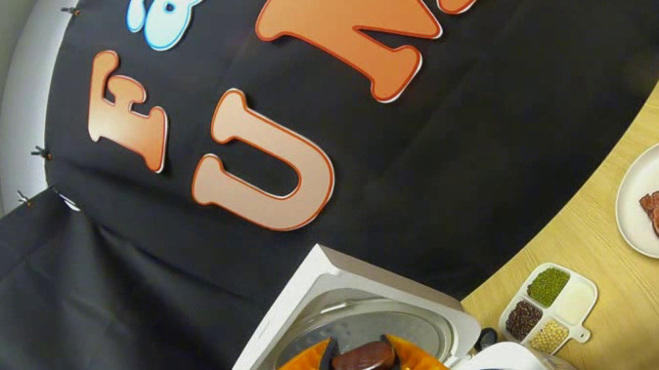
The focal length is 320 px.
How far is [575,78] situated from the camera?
42.0 centimetres

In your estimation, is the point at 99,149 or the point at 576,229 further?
the point at 99,149

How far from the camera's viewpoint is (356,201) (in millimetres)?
643

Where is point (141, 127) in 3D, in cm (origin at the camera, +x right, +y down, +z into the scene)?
(-45.7, -16.2, 65.3)

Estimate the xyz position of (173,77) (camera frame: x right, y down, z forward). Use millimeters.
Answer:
(-335, -260, 576)

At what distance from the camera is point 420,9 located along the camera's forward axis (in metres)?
0.428

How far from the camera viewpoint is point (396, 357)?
0.345 ft

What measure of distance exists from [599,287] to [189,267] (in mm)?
940

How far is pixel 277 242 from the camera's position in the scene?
746mm

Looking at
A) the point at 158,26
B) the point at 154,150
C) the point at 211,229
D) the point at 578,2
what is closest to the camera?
the point at 578,2

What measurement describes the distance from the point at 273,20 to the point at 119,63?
0.419 metres

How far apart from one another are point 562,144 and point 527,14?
295 millimetres

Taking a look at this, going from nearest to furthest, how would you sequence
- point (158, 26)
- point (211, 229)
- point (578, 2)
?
point (578, 2), point (158, 26), point (211, 229)

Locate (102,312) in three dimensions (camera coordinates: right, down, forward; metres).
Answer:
(-0.585, 0.349, 0.575)

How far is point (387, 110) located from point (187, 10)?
47.2 centimetres

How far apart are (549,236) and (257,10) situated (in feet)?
2.311

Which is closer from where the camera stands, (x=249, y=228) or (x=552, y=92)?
(x=552, y=92)

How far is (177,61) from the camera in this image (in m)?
0.556

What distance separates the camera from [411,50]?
46.8 centimetres

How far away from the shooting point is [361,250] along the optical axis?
707 millimetres

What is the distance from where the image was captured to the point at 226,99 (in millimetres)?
574

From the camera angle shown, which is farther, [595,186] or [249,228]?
[249,228]

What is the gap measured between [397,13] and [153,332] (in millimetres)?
915
